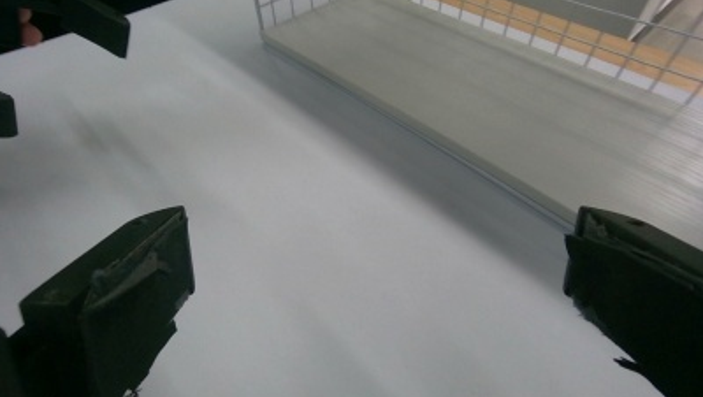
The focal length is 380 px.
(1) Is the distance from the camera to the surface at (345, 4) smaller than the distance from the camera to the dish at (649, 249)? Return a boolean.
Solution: Not in view.
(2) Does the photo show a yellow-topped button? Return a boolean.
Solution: False
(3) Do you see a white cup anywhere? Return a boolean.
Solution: False
